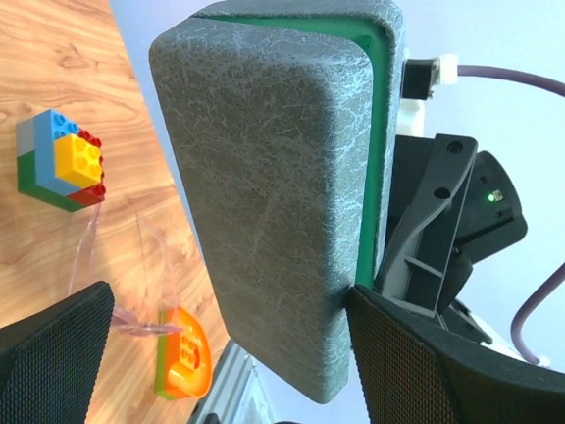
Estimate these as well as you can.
Am I to the right of the grey case at (264, 87), meaning I should slide left? Answer yes or no.
Answer: no
tcp to the grey case at (264, 87) along the approach axis, how far
In inches, please.
Answer: 0.7 inches
